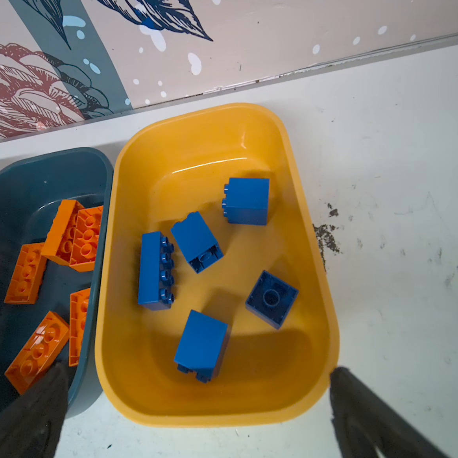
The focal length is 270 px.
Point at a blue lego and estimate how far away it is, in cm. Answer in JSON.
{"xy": [196, 240], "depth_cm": 24.0}
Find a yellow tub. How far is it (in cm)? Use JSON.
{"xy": [180, 159], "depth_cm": 30.4}
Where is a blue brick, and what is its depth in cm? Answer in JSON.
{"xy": [156, 265], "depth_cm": 24.0}
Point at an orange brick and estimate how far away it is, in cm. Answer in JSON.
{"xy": [36, 358], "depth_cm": 25.2}
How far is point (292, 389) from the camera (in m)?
0.180
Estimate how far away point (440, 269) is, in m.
0.217
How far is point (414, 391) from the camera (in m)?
0.189
